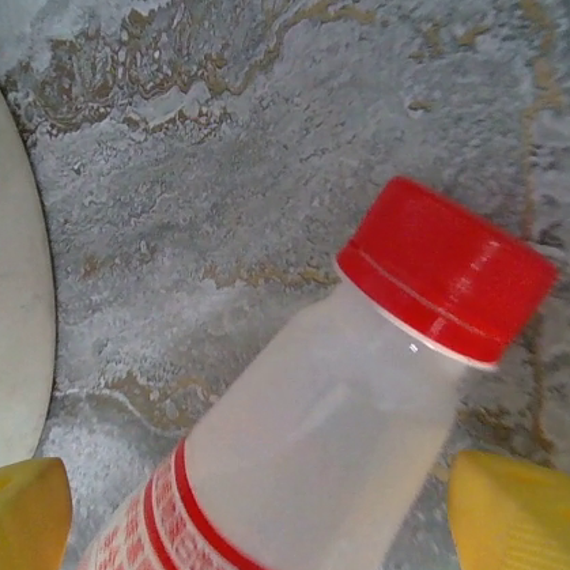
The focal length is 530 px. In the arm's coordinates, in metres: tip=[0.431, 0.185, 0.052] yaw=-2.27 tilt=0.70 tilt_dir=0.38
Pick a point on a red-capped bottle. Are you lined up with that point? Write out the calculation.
Red-capped bottle: pixel (320, 442)
Where the gripper would land if lowered straight down: (259, 481)
Gap right in the image ≈ 0.015 m
Gap up in the image ≈ 0.012 m
Image right, in the arm's axes = (cos(yaw), sin(yaw)) = (cos(-2.27), sin(-2.27)) = (-0.644, -0.765)
Image up, in the arm's axes = (-sin(yaw), cos(yaw)) = (0.765, -0.644)
Move = gap right × image right + gap up × image up = 0.015 × (-0.644, -0.765) + 0.012 × (0.765, -0.644) = (0.000, -0.019) m
Target = tip + move = (0.431, 0.185) + (0.000, -0.019) = (0.431, 0.166) m
Length of the move = √(0.000² + (-0.019)²) = 0.019 m
Lined up (within 0.02 m)? 0.019 < 0.02, so yes
